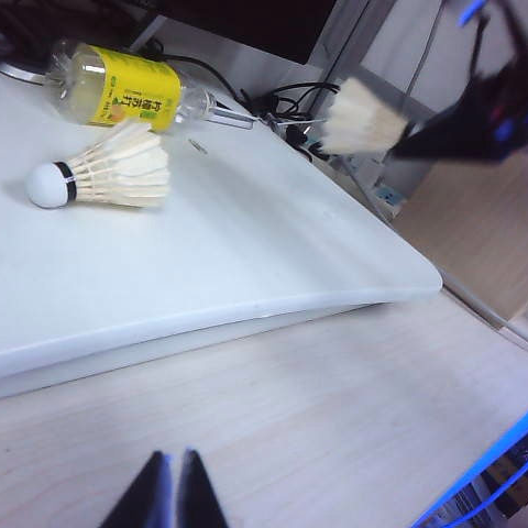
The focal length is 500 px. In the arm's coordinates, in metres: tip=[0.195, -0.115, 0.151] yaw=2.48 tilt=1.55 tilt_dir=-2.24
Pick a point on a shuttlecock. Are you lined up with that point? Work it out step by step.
Shuttlecock: at (123, 171)
Where the gripper would land if lowered vertically: below the image
Error right in the image ≈ -0.042 m
Error up in the image ≈ 0.247 m
Image right, in the arm's axes = (cos(yaw), sin(yaw)) = (cos(2.48), sin(2.48)) = (-0.789, 0.614)
Image up, in the arm's axes = (-sin(yaw), cos(yaw)) = (-0.614, -0.789)
Move = error right * image right + error up * image up = -0.042 * (-0.789, 0.614) + 0.247 * (-0.614, -0.789) = (-0.119, -0.221) m
Target = tip + move = (0.195, -0.115) + (-0.119, -0.221) = (0.076, -0.336) m
Length of the move = sqrt((-0.119)^2 + (-0.221)^2) = 0.251 m
Lined up (within 0.02 m)? 0.251 >= 0.02, so no
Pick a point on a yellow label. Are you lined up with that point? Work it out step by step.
Yellow label: at (141, 87)
Where the gripper would land if lowered vertically: below the image
Error right in the image ≈ -0.060 m
Error up in the image ≈ 0.399 m
Image right, in the arm's axes = (cos(yaw), sin(yaw)) = (cos(2.48), sin(2.48)) = (-0.789, 0.614)
Image up, in the arm's axes = (-sin(yaw), cos(yaw)) = (-0.614, -0.789)
Move = error right * image right + error up * image up = -0.060 * (-0.789, 0.614) + 0.399 * (-0.614, -0.789) = (-0.198, -0.352) m
Target = tip + move = (0.195, -0.115) + (-0.198, -0.352) = (-0.003, -0.467) m
Length of the move = sqrt((-0.198)^2 + (-0.352)^2) = 0.404 m
Lined up (within 0.02 m)? 0.404 >= 0.02, so no
